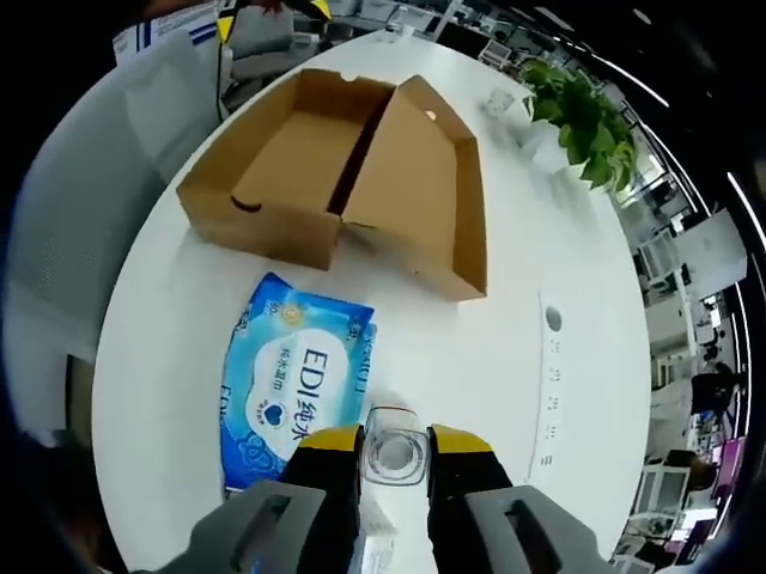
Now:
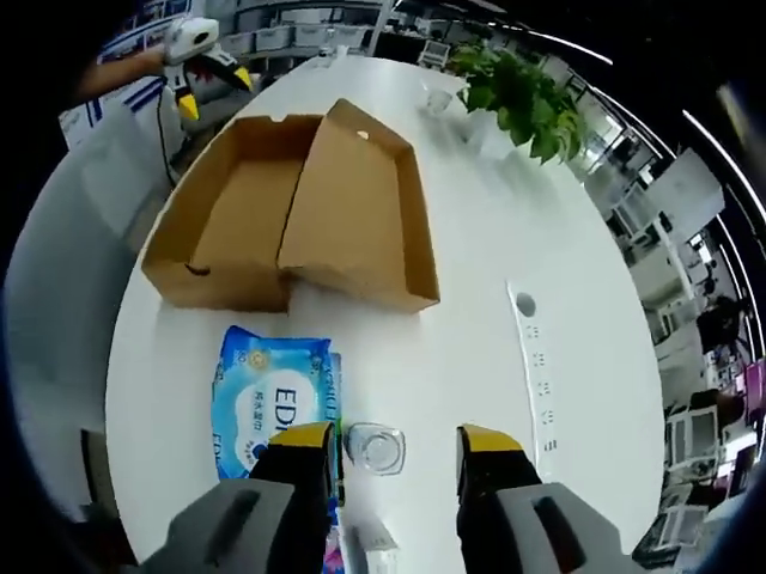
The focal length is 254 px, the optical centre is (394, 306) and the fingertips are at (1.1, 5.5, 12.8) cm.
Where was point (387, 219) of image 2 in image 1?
[444, 202]
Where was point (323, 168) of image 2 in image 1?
[393, 135]
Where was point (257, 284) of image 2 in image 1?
[310, 233]
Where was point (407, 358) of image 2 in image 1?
[440, 344]
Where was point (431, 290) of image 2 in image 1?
[481, 281]
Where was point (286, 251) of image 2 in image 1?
[351, 207]
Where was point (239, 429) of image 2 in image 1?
[255, 386]
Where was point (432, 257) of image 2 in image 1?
[485, 249]
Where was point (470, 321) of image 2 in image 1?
[503, 321]
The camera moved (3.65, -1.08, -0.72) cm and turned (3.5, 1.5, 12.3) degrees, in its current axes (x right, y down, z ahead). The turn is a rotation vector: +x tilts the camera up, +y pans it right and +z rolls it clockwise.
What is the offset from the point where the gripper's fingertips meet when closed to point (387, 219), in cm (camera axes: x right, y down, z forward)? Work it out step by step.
Match in image 1: (444, 202)
Lens distortion: too large to triangulate
Estimated depth ≈ 31.8 cm
Right of the camera ≈ -1.0 cm
Down from the camera ≈ -11.4 cm
Offset = (right, down, depth) - fingertips = (-1.0, -11.4, 31.8) - (1.1, 5.5, 12.8) = (-2.1, -16.9, 19.0) cm
Would closing now pinch that exact spot? no
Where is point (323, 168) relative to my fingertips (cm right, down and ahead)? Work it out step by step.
Match in image 1: (393, 135)
Lens distortion: too large to triangulate
Estimated depth ≈ 25.6 cm
Right of the camera ≈ -8.3 cm
Down from the camera ≈ -16.2 cm
Offset = (right, down, depth) - fingertips = (-8.3, -16.2, 25.6) - (1.1, 5.5, 12.8) = (-9.4, -21.7, 12.8) cm
Would closing now pinch that exact spot? no
